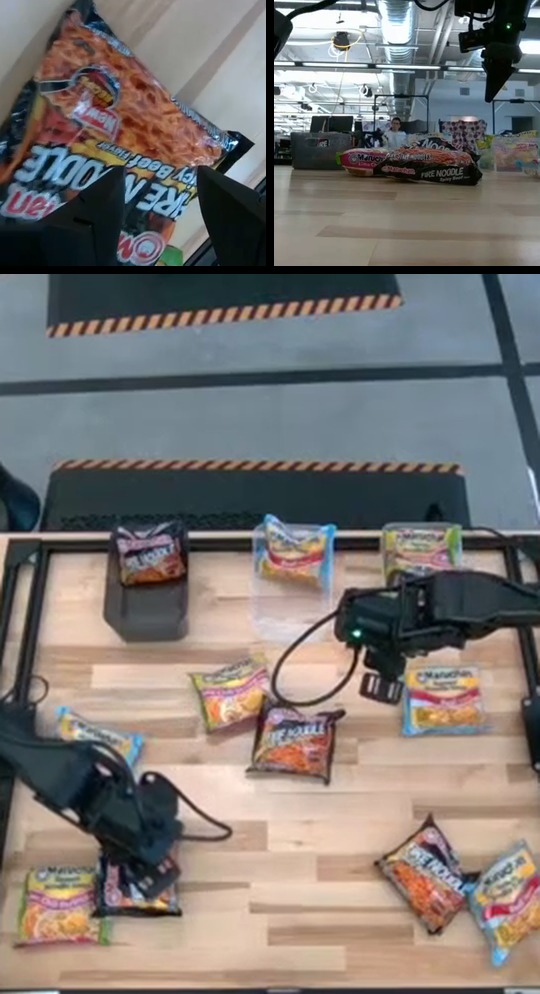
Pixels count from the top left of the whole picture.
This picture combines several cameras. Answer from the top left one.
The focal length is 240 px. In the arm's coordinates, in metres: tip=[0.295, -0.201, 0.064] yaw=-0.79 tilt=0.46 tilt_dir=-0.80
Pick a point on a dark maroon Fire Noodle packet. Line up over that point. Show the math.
Dark maroon Fire Noodle packet: pixel (99, 125)
Where the gripper would land: (136, 154)
Error right in the picture ≈ -0.018 m
Error up in the picture ≈ 0.018 m
Picture right, in the arm's axes = (cos(yaw), sin(yaw)) = (cos(-0.79), sin(-0.79)) = (0.704, -0.710)
Picture up, in the arm's axes = (-sin(yaw), cos(yaw)) = (0.710, 0.704)
Move = error right · picture right + error up · picture up = -0.018 · (0.704, -0.710) + 0.018 · (0.710, 0.704) = (0.000, 0.025) m
Goal = tip + move = (0.295, -0.201) + (0.000, 0.025) = (0.295, -0.176) m
Distance to move = √(0.000² + 0.025²) = 0.025 m
Lined up before the move (within 0.02 m)? 0.025 ≥ 0.02, so no
